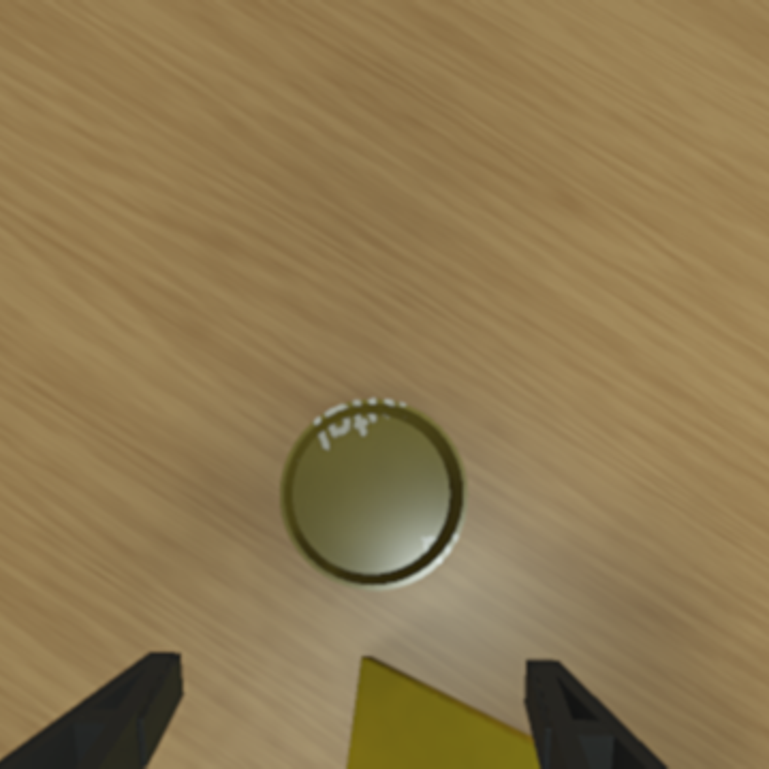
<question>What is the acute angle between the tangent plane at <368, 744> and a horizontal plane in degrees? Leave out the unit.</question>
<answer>60</answer>
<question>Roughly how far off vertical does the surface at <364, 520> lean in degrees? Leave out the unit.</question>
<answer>90</answer>
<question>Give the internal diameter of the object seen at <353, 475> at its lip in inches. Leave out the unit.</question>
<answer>2</answer>
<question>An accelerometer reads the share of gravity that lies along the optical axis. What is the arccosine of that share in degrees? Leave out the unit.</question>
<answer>10</answer>
